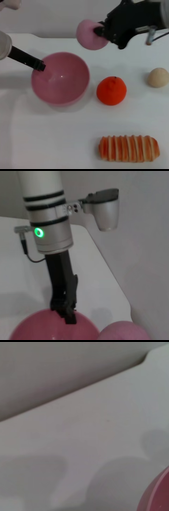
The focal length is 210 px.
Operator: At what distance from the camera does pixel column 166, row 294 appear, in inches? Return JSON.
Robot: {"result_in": 19.7}
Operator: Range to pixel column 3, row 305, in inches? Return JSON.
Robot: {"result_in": 18.6}
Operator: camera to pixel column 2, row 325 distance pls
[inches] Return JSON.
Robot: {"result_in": 17.1}
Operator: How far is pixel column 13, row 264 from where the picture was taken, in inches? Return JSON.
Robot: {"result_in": 22.1}
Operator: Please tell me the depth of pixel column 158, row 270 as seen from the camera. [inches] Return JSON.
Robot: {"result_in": 20.1}
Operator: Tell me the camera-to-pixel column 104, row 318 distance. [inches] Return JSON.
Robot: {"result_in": 21.0}
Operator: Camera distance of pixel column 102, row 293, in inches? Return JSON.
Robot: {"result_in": 23.4}
